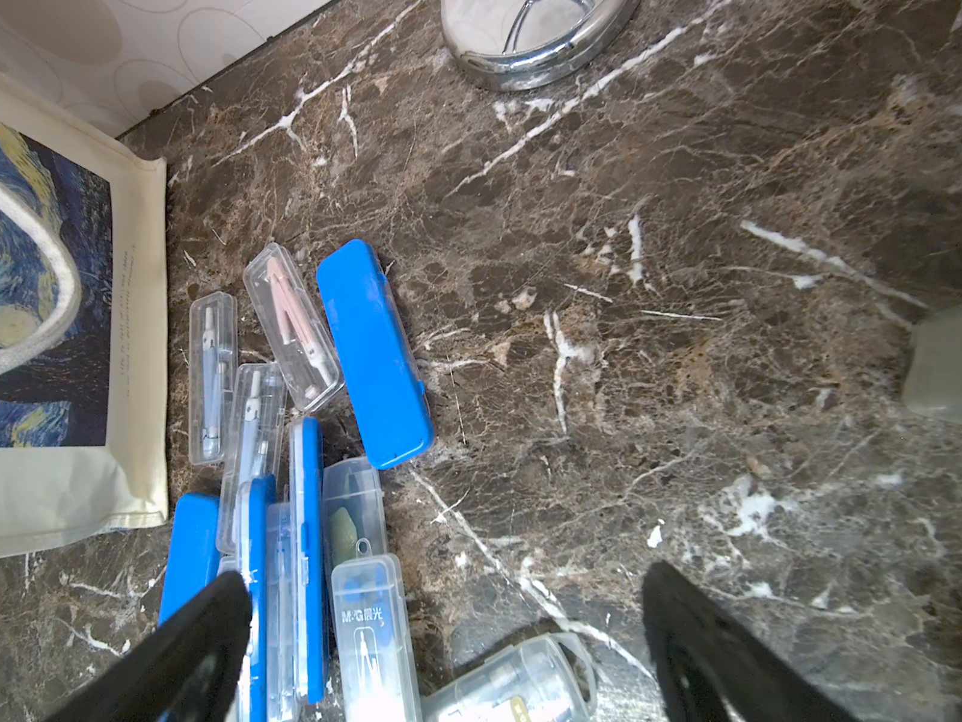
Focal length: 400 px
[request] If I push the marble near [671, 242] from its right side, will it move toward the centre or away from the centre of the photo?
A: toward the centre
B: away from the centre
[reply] A
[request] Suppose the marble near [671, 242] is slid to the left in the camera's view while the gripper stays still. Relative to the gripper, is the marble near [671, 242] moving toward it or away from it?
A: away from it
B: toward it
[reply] B
